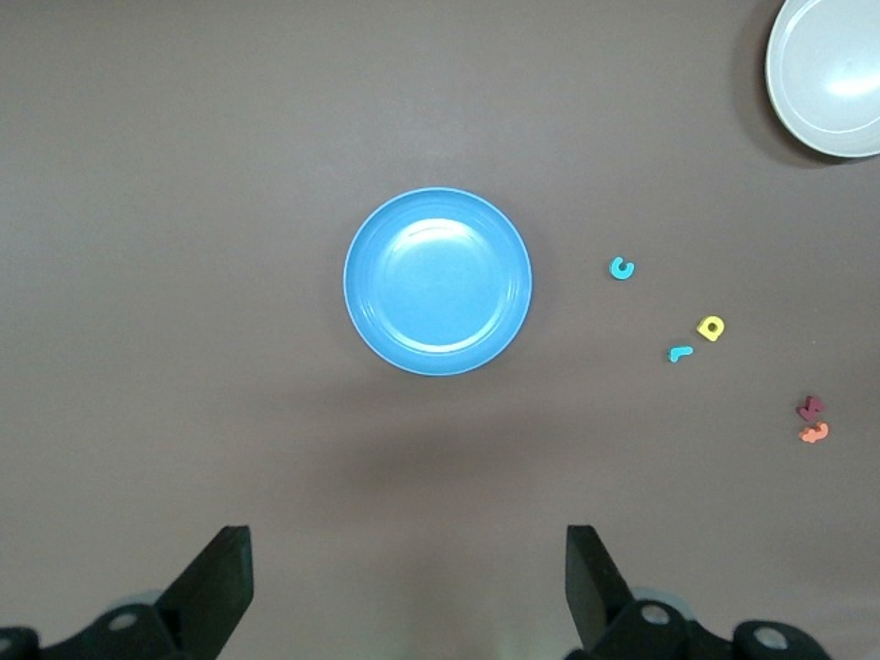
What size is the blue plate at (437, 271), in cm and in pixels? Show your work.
Actual span ≈ 19.7 cm
Edges: (437, 187), (437, 374)
Apparent span = 374 - 187 = 187 px
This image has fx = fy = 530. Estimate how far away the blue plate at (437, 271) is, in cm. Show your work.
Distance = focal length · actual span / apparent span = 530 · 19.7 / 187 = 55.8 cm
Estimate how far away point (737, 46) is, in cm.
55.0
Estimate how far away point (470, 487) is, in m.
0.624
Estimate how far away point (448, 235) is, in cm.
56.9
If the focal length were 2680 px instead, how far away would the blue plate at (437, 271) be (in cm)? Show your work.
Distance = focal length · actual span / apparent span = 2680 · 19.7 / 187 = 282.3 cm
